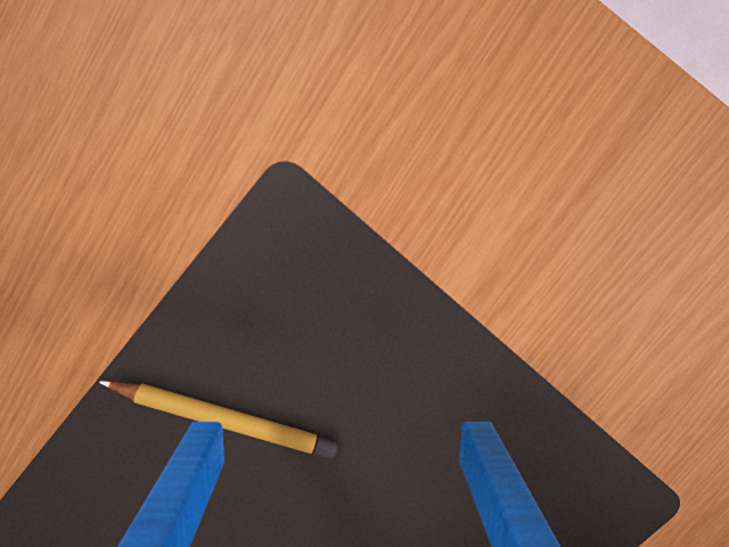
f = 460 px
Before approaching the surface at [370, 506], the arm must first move 1.2 centimeters right and 7.3 centimeters down.
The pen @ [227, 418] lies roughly 7.4 centimeters from the fingertips.
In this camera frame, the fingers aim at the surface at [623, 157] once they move up.
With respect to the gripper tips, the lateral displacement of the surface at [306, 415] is 1.7 centimeters left.
